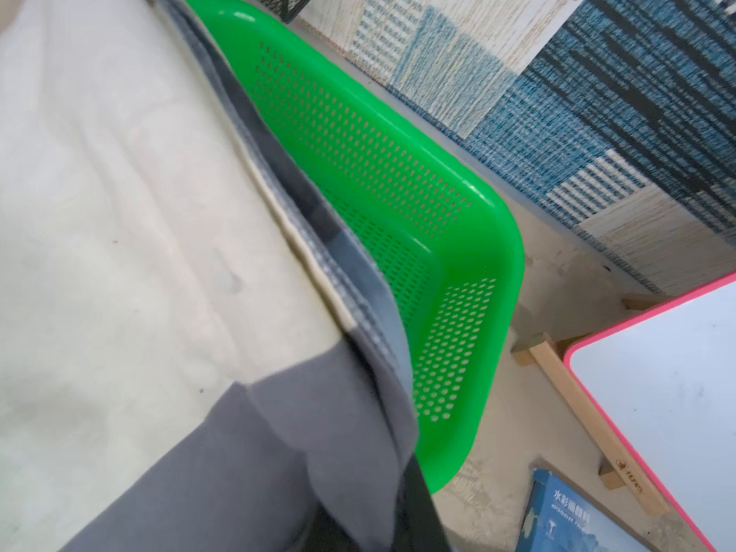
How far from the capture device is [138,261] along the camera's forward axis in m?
0.123

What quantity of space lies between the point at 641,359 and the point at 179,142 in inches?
15.62

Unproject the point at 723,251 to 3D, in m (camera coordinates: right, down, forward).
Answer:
(0.479, -0.031, 0.474)

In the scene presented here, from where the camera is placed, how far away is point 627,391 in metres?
0.346

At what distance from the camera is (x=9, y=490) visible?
0.408 ft

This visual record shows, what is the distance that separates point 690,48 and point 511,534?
47.0 cm

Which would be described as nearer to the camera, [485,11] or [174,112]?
[174,112]

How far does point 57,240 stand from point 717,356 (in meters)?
0.443

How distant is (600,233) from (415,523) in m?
0.588

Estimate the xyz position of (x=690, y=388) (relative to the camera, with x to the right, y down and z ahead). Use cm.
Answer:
(28.6, 9.2, 31.9)

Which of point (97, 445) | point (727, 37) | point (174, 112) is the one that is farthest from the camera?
point (727, 37)

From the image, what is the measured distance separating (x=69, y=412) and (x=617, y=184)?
0.572 metres

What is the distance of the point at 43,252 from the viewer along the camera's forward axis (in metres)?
0.128

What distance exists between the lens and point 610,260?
0.559 meters

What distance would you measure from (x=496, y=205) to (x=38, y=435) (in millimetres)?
342

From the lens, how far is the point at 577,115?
420 mm

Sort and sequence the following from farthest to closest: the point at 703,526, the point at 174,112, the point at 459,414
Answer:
the point at 703,526 → the point at 459,414 → the point at 174,112

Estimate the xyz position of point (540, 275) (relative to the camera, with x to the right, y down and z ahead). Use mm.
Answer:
(227, -1, 470)

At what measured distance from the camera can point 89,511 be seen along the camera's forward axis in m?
0.127

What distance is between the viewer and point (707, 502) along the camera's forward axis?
1.168 feet

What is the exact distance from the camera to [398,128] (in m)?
0.328

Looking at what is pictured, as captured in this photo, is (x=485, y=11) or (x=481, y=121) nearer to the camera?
(x=485, y=11)

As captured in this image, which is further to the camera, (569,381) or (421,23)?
(421,23)
